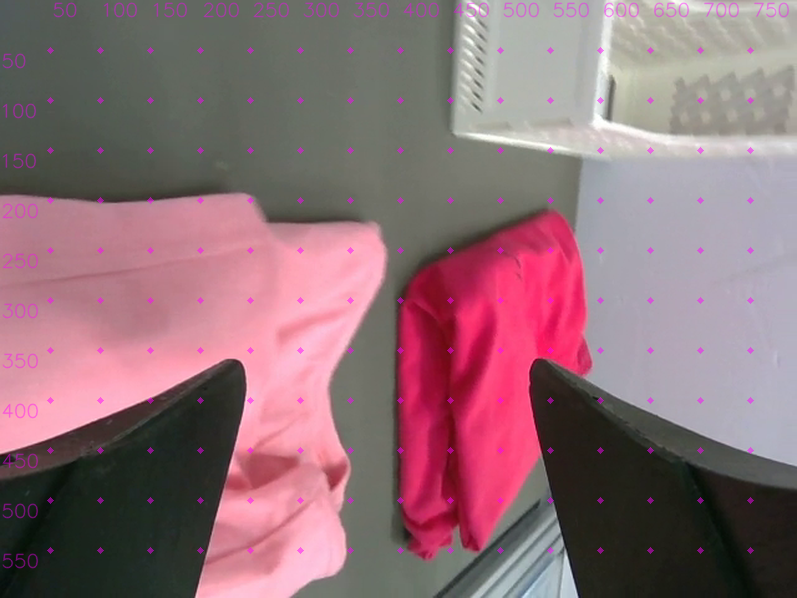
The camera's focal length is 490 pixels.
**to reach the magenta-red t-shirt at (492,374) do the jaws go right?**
yes

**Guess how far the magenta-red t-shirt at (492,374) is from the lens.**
30.0 centimetres

